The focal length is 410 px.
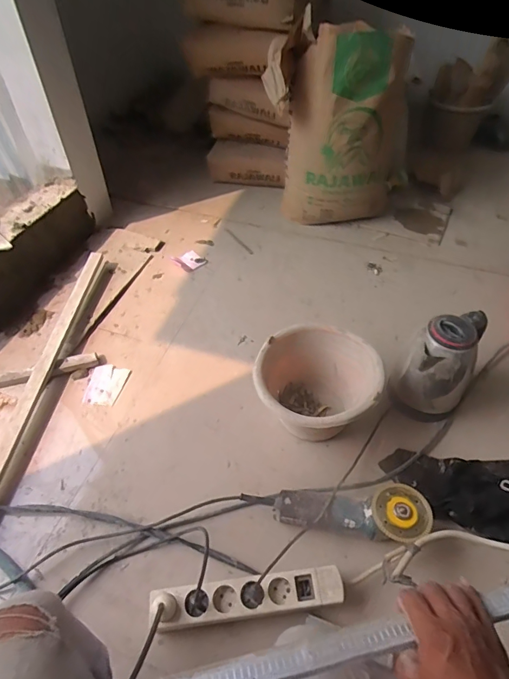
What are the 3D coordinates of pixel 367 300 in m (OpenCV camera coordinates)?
(0.322, -0.110, 1.181)

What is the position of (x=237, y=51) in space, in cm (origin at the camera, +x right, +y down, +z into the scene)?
(-5.1, -89.6, 128.8)

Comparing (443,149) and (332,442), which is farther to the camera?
(443,149)

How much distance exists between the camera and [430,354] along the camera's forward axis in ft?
2.67

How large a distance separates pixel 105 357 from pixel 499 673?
3.051 ft

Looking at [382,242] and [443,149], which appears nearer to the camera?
[382,242]

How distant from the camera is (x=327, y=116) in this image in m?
1.13

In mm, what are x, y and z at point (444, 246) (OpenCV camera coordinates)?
(611, -300, 1331)

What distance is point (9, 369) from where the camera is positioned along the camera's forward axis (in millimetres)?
1031

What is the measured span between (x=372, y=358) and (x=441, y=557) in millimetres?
379

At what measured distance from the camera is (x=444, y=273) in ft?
4.12

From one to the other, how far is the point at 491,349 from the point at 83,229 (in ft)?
4.02

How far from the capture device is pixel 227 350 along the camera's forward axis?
105.8 cm

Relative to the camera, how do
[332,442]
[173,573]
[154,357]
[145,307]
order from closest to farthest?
1. [173,573]
2. [332,442]
3. [154,357]
4. [145,307]

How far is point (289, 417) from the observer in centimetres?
76.9

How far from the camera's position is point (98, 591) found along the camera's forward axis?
71.7 centimetres

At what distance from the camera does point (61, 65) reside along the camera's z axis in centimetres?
108.8

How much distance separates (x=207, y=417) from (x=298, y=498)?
0.28 m

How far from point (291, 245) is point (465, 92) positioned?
93.7 centimetres

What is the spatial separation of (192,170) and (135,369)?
0.86 meters

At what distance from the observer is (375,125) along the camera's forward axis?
44.32 inches

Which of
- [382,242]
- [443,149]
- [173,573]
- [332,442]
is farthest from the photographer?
[443,149]

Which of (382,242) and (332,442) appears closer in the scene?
(332,442)
